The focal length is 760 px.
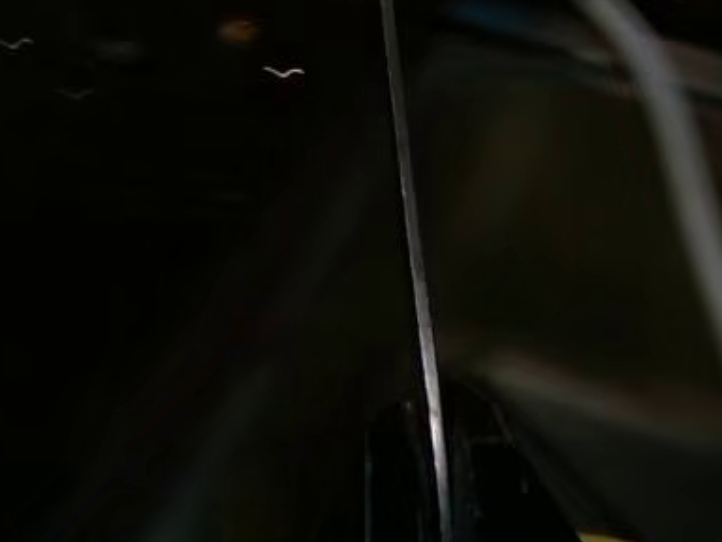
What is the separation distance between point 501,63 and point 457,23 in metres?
0.027

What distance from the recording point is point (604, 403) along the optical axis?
1.387ft

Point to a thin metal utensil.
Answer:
[403, 162]

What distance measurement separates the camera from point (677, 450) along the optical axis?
1.342 feet

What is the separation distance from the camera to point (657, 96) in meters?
0.352

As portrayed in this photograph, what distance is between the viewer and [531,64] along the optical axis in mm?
352

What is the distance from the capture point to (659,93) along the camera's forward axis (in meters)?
0.352

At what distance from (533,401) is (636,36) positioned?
200 millimetres

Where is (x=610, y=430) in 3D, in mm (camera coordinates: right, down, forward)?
(141, 89, 420)

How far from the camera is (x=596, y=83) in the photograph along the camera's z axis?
1.154 feet

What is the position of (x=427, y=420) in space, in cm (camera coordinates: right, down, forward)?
(0.8, 1.8, 9.0)

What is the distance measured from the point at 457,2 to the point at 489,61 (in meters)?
0.032

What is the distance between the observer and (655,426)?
0.416 m

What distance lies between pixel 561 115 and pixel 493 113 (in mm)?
32

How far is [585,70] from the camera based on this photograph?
35.2 cm
